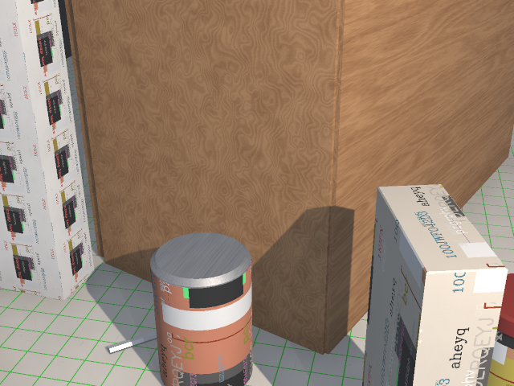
1. What's nearer the camera in this picture, point <10, 201> or point <322, 195>?
point <322, 195>
2. Estimate the distance that separates point <386, 351> and the can at <203, 310>. Answer in cm.
13.1 centimetres
3. In terms of depth, which comes first from the camera: point <318, 356> or the can at <203, 310>?
the can at <203, 310>
4. If I'm looking through this camera, how far away is point <182, 161>? Answer in cm.
56.0 centimetres
5. What's the distance to point <342, 305> from the camera position? Answer in cm.
54.7 centimetres
6. What is the distance between the camera and point <171, 334>? Answer in cm.
47.5 centimetres
